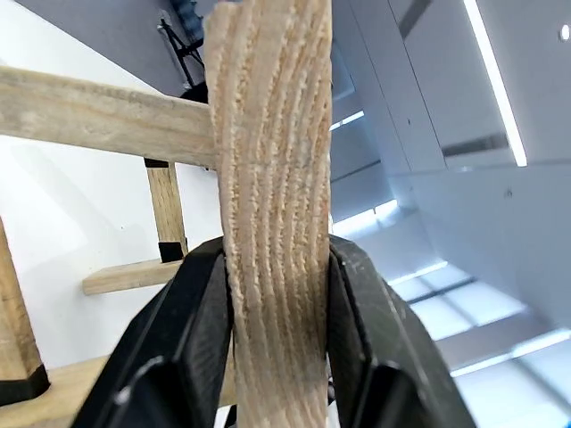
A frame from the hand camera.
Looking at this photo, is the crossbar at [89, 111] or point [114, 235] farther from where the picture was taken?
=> Point [114, 235]
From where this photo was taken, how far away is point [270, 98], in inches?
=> About 2.7 in
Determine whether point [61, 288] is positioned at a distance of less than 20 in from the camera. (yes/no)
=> Yes
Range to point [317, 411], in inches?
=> About 3.3 in
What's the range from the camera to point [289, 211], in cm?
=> About 7.2 cm
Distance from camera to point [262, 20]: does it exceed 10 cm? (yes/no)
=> No
